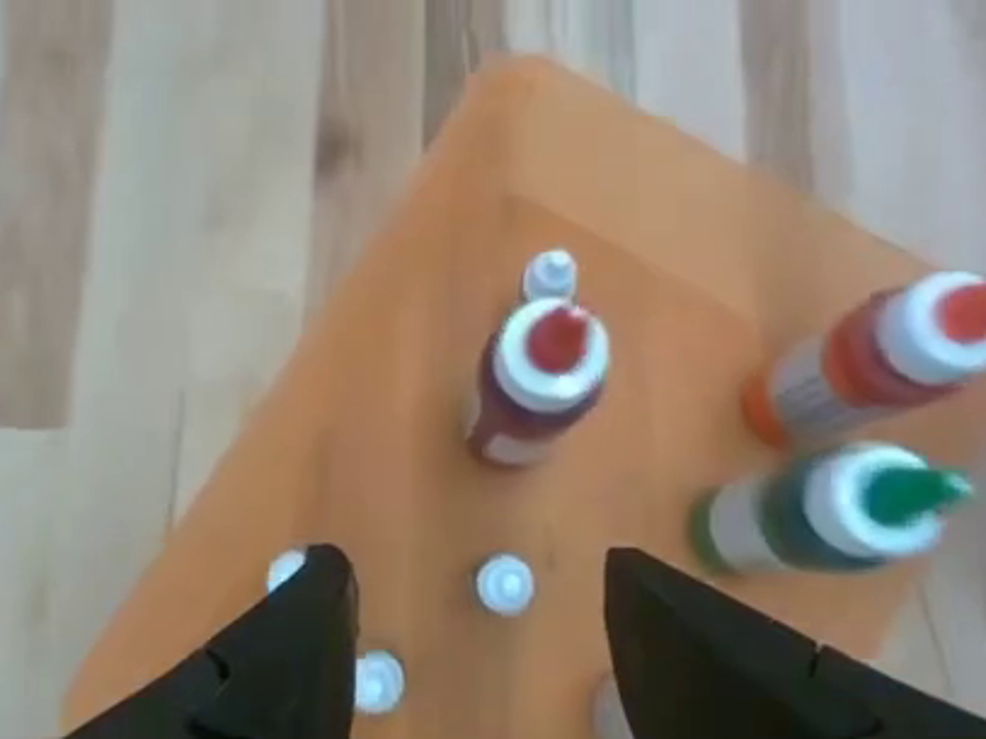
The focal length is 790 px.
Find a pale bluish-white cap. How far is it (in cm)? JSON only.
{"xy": [505, 580], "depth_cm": 23.7}
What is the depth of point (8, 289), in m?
0.297
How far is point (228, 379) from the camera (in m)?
0.292
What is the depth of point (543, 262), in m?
0.260
